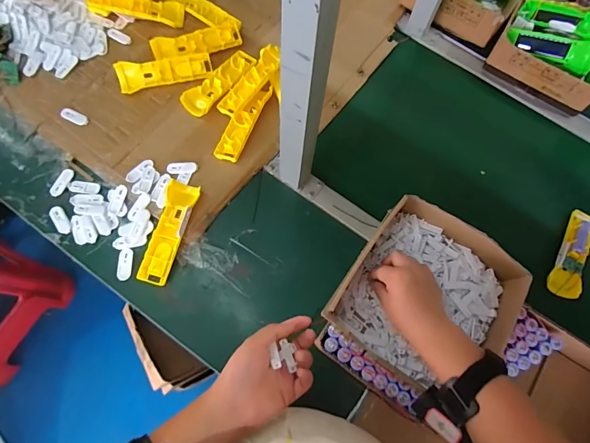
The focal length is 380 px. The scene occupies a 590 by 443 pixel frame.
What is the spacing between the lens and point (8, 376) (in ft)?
3.894

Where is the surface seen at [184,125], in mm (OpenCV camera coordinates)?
(-192, -167, 676)

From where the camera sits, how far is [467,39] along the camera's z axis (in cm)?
77.4

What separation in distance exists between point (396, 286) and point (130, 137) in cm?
51.9

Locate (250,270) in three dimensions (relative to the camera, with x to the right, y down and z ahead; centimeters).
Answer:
(-6.9, 7.8, 60.7)

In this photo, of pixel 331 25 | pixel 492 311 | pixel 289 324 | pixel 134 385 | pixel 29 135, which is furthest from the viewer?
pixel 134 385

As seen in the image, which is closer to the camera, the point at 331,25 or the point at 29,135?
the point at 331,25

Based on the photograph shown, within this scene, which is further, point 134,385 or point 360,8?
point 134,385

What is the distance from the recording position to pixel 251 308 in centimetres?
59.0

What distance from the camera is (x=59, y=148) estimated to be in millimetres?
666

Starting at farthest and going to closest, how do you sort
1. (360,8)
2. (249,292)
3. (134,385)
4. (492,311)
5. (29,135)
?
(134,385) → (360,8) → (29,135) → (249,292) → (492,311)

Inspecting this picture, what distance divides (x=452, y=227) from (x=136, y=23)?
70.4 centimetres

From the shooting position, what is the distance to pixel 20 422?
3.831 feet

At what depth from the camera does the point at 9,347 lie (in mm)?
1156

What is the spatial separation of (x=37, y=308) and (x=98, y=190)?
77.3cm

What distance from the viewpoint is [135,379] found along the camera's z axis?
1.252 m

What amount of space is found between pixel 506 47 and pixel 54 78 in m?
0.837

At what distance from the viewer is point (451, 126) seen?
2.770 feet

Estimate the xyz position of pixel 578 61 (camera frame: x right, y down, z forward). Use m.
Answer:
(0.505, -0.285, 0.648)

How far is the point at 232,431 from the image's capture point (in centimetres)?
35.8

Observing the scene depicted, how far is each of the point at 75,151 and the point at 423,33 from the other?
0.704m

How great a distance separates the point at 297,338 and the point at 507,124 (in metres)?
0.653

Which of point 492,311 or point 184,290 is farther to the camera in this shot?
point 184,290
